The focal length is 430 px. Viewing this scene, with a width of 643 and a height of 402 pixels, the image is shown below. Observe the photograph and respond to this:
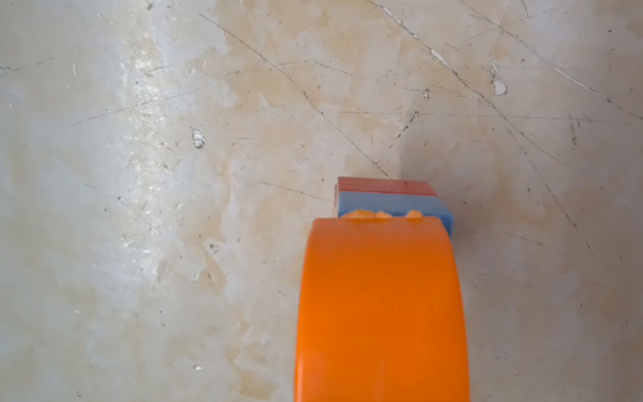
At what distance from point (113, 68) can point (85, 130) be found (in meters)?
0.030

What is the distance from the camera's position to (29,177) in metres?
0.217

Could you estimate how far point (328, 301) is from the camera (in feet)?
0.278

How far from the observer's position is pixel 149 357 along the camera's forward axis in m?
0.238

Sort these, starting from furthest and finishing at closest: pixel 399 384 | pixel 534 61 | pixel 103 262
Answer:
pixel 103 262, pixel 534 61, pixel 399 384

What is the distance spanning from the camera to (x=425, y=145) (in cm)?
20.7

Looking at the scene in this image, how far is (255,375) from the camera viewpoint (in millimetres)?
240

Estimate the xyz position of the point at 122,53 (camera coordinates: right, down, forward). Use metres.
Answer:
(-0.085, -0.060, 0.202)

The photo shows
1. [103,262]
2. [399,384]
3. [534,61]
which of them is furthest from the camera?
[103,262]

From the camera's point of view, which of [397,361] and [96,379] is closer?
[397,361]

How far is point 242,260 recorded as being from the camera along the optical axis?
0.735 ft

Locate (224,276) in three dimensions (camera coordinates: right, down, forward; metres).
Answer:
(-0.047, 0.035, 0.226)

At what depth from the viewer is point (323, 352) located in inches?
3.18

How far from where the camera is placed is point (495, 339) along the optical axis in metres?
0.232

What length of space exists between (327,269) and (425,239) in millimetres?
23

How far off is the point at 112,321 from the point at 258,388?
0.081m

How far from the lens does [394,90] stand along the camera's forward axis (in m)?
0.202

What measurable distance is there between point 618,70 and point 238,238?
0.203 meters

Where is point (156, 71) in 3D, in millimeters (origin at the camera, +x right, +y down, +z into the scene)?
(-72, -54, 203)

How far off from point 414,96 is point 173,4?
0.369 feet

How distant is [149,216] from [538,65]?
19.9 cm

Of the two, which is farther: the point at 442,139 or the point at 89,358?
the point at 89,358

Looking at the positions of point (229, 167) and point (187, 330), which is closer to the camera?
point (229, 167)
